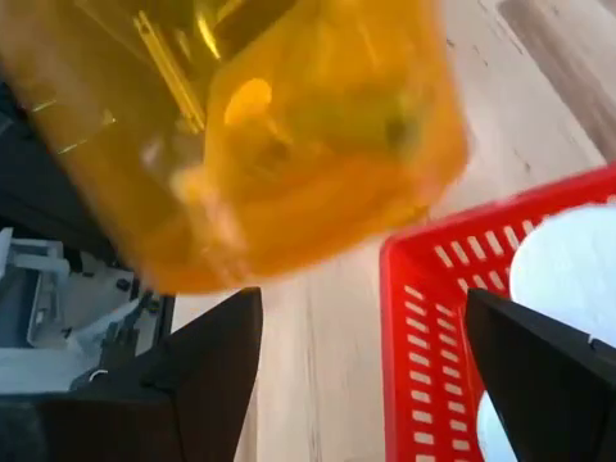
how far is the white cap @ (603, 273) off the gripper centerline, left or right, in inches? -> right: 2.5 inches
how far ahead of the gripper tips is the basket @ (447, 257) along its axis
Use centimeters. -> 6.7 centimeters
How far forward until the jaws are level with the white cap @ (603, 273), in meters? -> 0.006 meters
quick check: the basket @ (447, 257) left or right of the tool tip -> right
